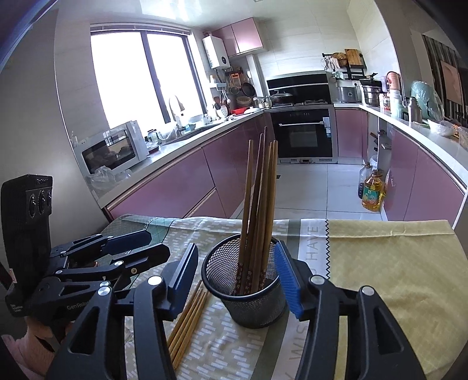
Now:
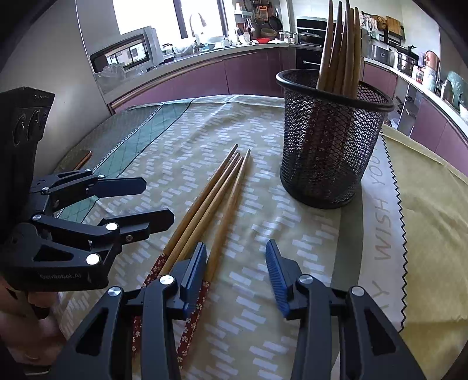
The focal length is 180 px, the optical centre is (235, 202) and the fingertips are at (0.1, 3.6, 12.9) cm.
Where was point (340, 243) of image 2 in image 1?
[262, 351]
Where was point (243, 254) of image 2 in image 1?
[203, 357]
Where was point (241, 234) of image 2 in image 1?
[202, 346]
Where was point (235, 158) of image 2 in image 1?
[199, 293]
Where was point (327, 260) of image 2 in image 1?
[251, 361]
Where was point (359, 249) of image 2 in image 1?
[276, 354]
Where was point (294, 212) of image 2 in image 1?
[234, 333]
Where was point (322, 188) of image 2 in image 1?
[250, 317]
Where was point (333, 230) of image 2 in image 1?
[259, 343]
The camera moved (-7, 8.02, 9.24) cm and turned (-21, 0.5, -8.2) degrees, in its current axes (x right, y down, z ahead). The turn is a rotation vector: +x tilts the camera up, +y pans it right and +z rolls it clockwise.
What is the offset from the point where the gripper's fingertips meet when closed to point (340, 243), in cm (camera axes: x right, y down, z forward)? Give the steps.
In image 1: (262, 351)
Lens distortion: too large to triangulate
Depth by eye ≈ 11.8 cm
Right of the camera ≈ 8.0 cm
Down from the camera ≈ 3.1 cm
Offset = (right, down, depth) - fingertips = (8.0, 3.1, 11.8) - (0.1, 3.6, 12.9) = (7.9, -0.5, -1.1) cm
Would the fingertips close on that exact spot? no
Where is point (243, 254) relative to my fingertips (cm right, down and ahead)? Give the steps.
In image 1: (203, 357)
Lens distortion: too large to triangulate
Depth by eye ≈ 12.7 cm
Right of the camera = (x - centre x) × depth / focal length = (243 - 235) × 12.7 / 180 = 0.6 cm
Down from the camera = (y - centre y) × depth / focal length = (254 - 202) × 12.7 / 180 = 3.7 cm
Offset = (right, down, depth) - fingertips = (0.6, 3.7, 12.7) - (0.1, 3.6, 12.9) = (0.5, 0.1, -0.2) cm
Would the fingertips close on that exact spot? yes
